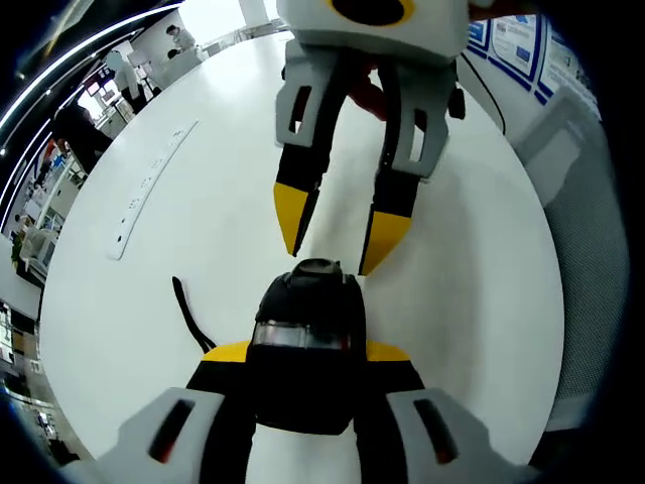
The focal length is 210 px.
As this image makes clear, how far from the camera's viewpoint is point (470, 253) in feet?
0.495

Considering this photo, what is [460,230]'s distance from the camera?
161 millimetres

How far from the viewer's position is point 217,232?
0.635 feet

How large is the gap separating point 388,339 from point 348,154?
0.185 metres

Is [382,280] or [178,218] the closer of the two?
[382,280]

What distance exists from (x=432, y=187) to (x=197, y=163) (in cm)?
29.8

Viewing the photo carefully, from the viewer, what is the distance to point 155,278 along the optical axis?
0.594 ft

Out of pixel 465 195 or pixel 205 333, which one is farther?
pixel 465 195

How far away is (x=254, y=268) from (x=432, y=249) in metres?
0.150

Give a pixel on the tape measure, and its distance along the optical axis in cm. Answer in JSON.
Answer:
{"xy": [307, 323], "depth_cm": 7.2}

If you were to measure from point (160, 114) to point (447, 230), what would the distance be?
0.760 metres

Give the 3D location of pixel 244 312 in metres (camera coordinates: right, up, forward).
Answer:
(-0.055, -0.053, 0.157)

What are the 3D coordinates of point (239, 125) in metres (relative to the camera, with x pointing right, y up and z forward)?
(-0.115, 0.186, 0.279)

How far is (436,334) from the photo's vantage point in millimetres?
129

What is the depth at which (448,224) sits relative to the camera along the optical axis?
165mm

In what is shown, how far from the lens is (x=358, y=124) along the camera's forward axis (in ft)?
0.791

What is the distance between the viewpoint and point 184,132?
31.3 centimetres

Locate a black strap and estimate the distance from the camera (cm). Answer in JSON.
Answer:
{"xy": [186, 309], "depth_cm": 16.0}

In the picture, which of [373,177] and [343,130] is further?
[343,130]
